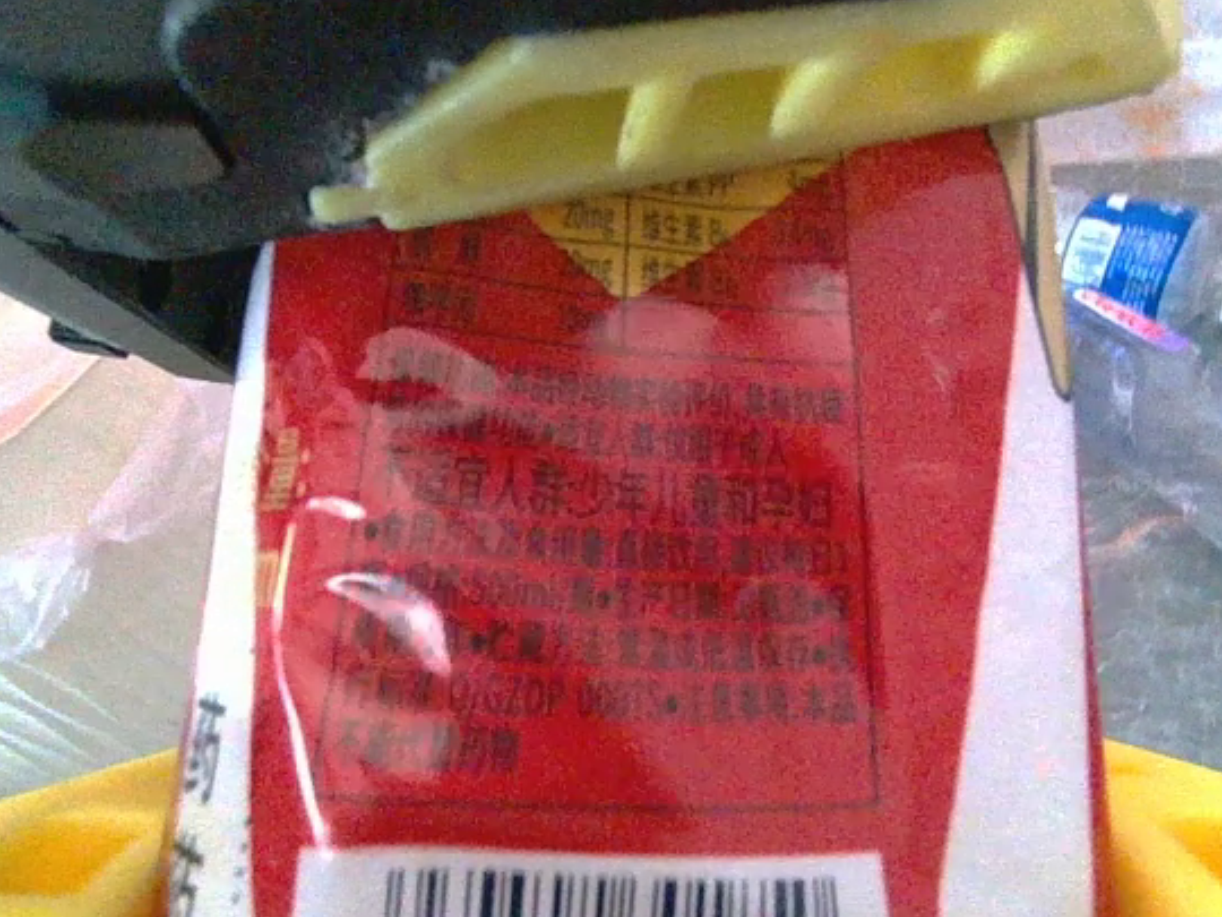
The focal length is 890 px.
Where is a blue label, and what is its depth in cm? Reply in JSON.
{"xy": [1125, 243], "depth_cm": 40.0}
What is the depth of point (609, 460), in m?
0.06
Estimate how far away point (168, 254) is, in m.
0.07
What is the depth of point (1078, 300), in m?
0.40
